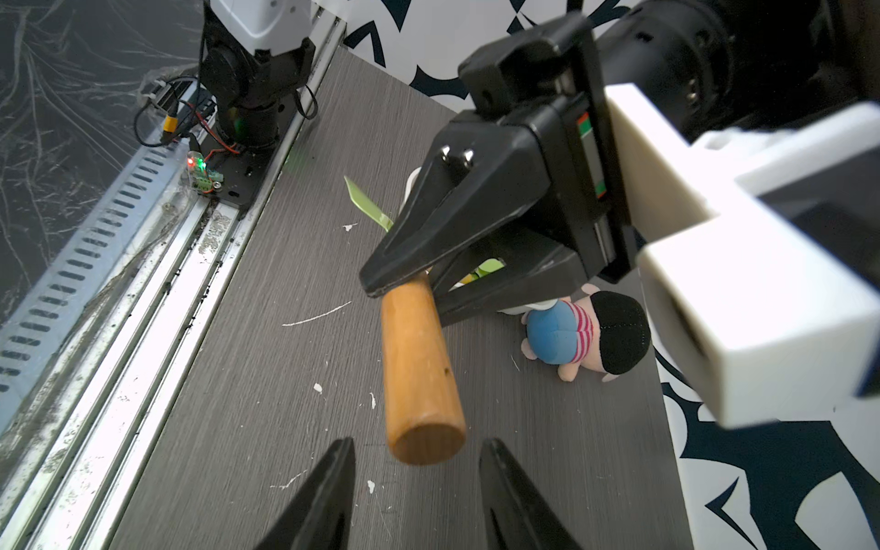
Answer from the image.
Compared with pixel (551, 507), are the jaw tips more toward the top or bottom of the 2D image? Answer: top
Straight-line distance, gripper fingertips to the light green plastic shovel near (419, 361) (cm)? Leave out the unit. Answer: 2.7
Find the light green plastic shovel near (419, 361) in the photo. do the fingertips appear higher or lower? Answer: lower
